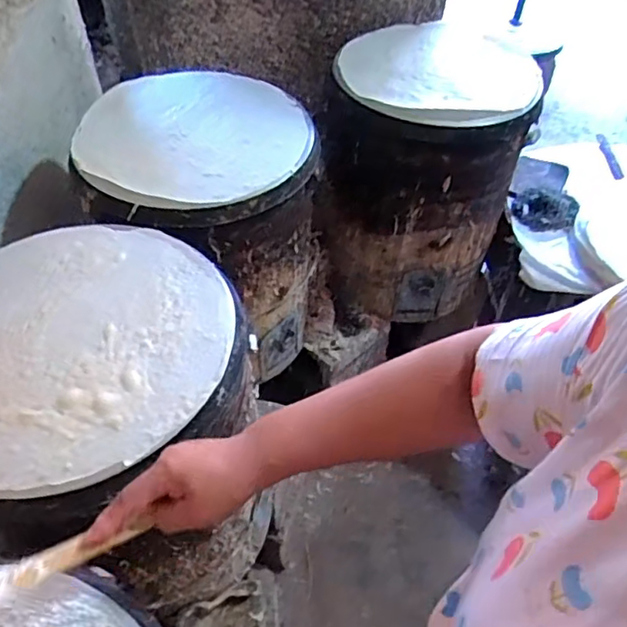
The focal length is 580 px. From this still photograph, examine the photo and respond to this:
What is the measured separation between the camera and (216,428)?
63.3 centimetres

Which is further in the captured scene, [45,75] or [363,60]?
[45,75]

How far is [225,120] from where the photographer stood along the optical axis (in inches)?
36.04

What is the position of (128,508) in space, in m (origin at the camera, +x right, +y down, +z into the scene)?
(-0.146, 0.154, 0.458)

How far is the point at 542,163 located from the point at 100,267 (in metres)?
0.971

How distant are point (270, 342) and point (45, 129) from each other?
0.587m

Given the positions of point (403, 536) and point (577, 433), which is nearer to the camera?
point (577, 433)

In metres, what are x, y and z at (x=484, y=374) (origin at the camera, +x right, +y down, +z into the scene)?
(0.128, 0.046, 0.437)

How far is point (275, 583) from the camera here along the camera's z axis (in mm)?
1322

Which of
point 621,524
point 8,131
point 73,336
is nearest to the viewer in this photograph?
point 621,524

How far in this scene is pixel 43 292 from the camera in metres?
0.698

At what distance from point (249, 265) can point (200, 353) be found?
32.0 cm

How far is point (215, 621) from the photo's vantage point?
905mm

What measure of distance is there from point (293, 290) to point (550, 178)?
62.5 cm

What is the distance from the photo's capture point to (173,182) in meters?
0.840

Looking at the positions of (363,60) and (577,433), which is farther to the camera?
(363,60)

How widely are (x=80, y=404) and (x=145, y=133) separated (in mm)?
501

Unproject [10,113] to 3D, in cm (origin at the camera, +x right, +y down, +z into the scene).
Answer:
(-51.9, -34.2, 99.4)

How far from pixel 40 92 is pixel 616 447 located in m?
1.142

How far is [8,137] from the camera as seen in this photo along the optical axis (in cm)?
98.7

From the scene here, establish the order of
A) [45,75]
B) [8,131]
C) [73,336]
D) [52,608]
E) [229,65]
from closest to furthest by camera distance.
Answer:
[52,608]
[73,336]
[8,131]
[45,75]
[229,65]

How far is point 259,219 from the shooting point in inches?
34.31

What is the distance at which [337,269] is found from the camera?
1.273 m
